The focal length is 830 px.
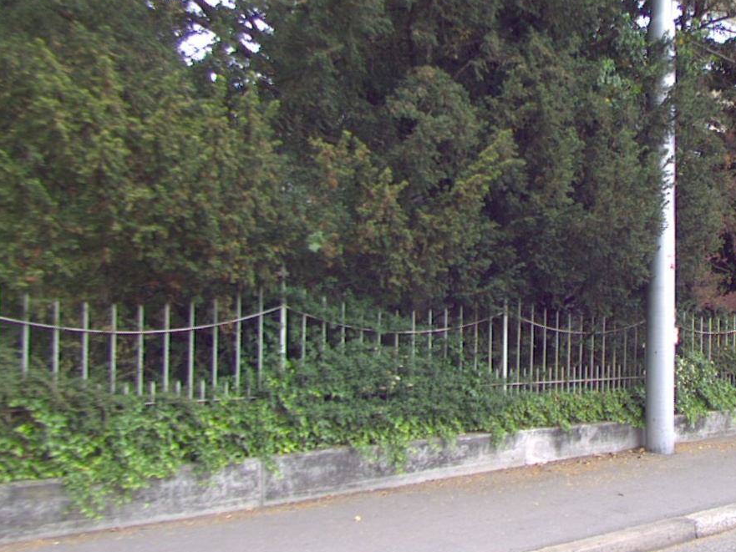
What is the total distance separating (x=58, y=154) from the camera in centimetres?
537

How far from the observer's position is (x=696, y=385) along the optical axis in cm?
903

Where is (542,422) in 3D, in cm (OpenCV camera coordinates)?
(165, 132, 762)

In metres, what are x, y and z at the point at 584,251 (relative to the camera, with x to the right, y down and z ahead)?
(2.00, -0.22, 7.49)

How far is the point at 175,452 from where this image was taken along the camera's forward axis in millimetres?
5738

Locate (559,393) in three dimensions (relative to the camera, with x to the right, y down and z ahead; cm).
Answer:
(186, 110, 783)

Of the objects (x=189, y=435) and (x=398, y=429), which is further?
(x=398, y=429)

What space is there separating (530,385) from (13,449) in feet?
14.8

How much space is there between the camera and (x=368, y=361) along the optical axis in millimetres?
6602

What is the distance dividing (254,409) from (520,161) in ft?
9.35

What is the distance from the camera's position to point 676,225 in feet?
26.8

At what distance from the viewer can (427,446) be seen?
6.79 metres

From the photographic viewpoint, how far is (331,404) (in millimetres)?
6454

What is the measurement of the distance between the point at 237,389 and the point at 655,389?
14.1 feet

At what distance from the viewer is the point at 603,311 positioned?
8.23m

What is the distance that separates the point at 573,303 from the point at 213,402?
14.6 ft

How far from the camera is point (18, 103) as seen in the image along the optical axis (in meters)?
5.49

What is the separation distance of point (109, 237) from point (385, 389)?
2315 millimetres

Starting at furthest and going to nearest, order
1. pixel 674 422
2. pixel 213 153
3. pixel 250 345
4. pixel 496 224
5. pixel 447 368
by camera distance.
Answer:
pixel 674 422, pixel 496 224, pixel 447 368, pixel 250 345, pixel 213 153

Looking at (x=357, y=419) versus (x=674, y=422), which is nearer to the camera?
(x=357, y=419)

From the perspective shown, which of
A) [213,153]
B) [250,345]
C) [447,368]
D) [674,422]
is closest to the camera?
[213,153]

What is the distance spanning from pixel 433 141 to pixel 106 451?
3123mm

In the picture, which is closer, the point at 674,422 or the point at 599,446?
the point at 599,446
